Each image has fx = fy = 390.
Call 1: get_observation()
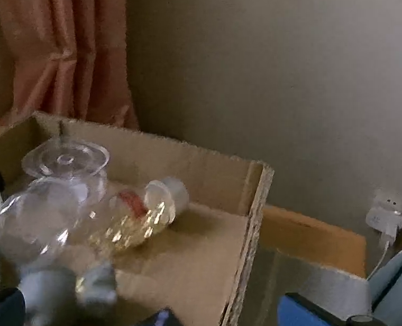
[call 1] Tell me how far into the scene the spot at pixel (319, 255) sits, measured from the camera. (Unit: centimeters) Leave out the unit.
37.2
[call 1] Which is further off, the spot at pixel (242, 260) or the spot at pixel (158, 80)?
spot at pixel (158, 80)
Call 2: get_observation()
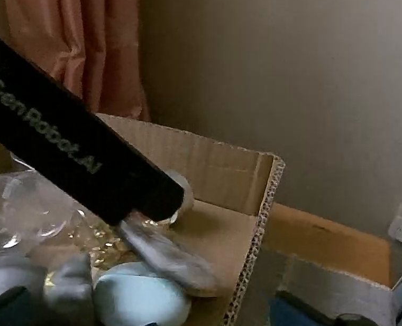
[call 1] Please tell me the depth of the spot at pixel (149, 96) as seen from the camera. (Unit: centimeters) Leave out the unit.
101.0
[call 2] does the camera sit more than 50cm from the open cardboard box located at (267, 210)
No
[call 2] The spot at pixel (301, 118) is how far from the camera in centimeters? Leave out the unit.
84.4
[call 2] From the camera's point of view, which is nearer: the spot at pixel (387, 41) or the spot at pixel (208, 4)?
spot at pixel (387, 41)
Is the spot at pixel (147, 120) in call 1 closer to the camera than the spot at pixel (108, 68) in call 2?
No
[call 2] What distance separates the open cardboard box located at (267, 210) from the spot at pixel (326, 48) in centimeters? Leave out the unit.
60.6
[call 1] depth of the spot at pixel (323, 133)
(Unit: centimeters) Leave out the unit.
86.5
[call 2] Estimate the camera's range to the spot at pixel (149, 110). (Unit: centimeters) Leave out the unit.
101.4
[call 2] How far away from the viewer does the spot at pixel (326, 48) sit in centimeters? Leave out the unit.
75.2
